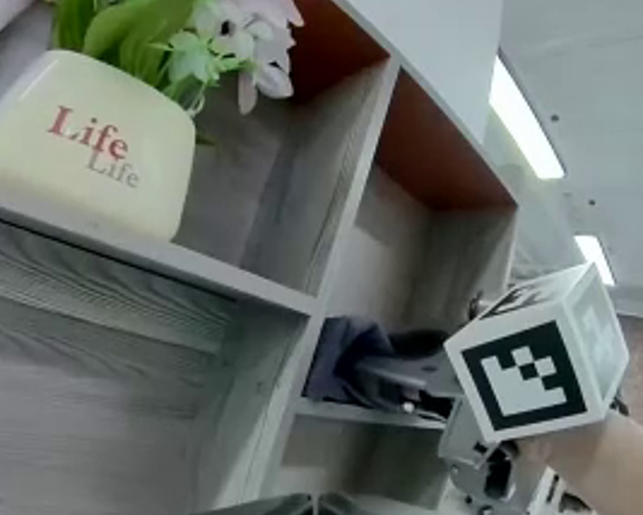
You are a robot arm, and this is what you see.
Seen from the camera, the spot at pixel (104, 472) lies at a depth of 25.2 cm.
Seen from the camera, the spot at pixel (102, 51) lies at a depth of 16.5 cm.
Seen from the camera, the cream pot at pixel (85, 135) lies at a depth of 15.5 cm.
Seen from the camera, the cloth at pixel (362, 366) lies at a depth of 25.3 cm.
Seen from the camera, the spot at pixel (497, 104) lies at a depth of 177.6 cm.
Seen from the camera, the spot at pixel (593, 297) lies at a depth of 16.5 cm.
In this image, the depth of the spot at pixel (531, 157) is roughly 205.5 cm.
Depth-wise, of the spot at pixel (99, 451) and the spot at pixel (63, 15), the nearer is the spot at pixel (63, 15).
